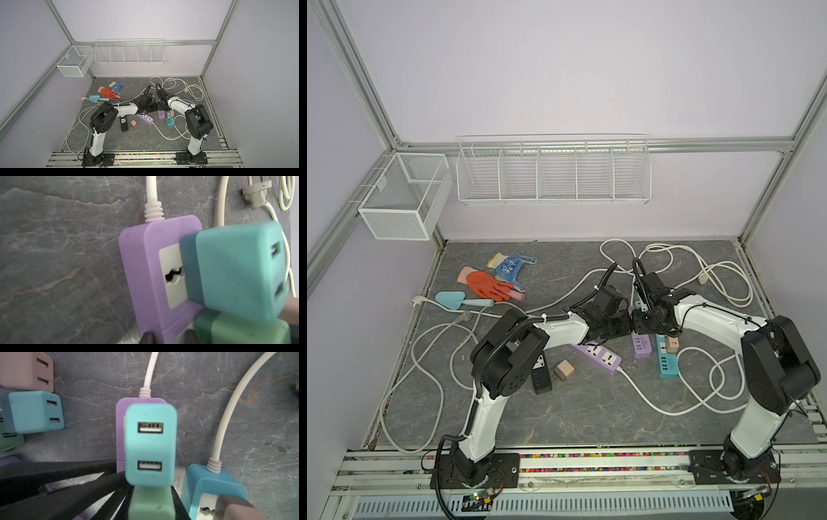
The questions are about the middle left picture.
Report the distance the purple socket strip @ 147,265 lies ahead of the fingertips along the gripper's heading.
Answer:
7 millimetres.
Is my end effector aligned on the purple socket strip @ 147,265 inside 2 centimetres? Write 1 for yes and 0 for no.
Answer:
0
